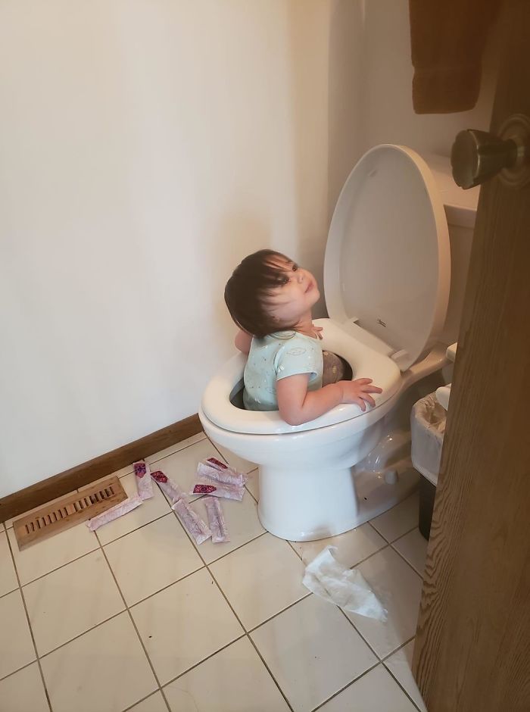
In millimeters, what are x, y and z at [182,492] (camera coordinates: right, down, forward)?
(-231, 382, 1477)

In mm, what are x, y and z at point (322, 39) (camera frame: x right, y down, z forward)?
(140, -762, 1274)

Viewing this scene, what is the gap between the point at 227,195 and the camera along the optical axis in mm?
1352

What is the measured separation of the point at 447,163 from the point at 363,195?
180 mm

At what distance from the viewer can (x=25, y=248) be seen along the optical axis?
1168 mm

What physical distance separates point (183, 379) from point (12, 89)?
83cm

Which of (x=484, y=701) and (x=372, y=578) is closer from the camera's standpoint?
(x=484, y=701)

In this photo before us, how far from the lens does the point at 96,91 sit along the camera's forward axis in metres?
1.10

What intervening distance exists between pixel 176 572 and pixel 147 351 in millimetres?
572

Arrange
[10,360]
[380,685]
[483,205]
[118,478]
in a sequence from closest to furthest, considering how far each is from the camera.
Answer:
[483,205], [380,685], [10,360], [118,478]

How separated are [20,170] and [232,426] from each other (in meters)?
0.69

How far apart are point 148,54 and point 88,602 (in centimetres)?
123

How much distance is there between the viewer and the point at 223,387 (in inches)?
46.0

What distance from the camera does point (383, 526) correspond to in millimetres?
1322

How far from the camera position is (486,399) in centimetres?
61

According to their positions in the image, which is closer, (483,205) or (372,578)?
(483,205)

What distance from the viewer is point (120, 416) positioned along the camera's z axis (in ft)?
4.96

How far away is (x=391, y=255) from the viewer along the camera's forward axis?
1.12m

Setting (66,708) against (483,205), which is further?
(66,708)

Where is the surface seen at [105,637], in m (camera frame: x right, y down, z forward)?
(-0.35, 0.62, 1.16)

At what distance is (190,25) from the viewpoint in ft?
3.71

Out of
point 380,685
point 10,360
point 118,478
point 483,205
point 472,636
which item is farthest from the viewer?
point 118,478

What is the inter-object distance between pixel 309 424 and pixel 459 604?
1.29 ft
